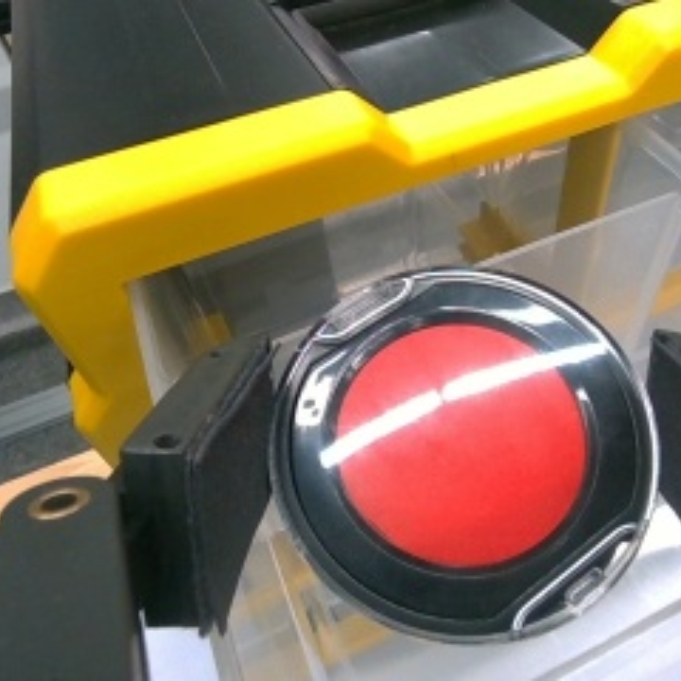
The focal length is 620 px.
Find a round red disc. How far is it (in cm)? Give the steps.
Pixel: (458, 449)
Opposite edges: (347, 389), (571, 501)
Apparent span = sqrt((571 - 347)**2 + (501 - 389)**2) = 250 px
Real span ~ 3.2 cm
Depth = focal length * real span / apparent span = 620 * 3.2 / 250 = 7.9 cm
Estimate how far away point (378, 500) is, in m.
0.079
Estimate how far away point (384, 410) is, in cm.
8.1
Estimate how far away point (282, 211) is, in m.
0.119
